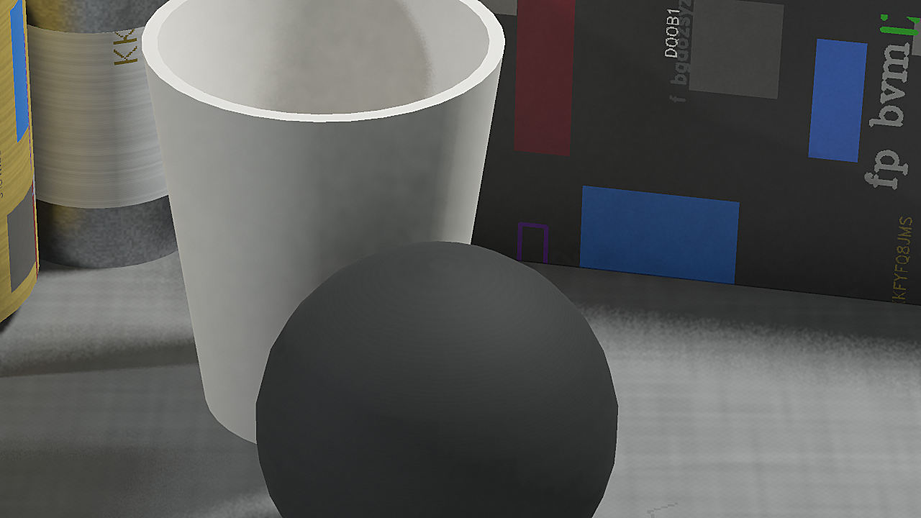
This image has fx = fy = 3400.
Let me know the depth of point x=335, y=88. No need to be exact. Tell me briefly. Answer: Approximately 70 cm.
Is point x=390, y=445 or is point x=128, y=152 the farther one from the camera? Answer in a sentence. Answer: Point x=128, y=152 is further away.
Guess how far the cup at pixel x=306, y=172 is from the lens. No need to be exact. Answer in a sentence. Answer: I'd estimate 64 cm.
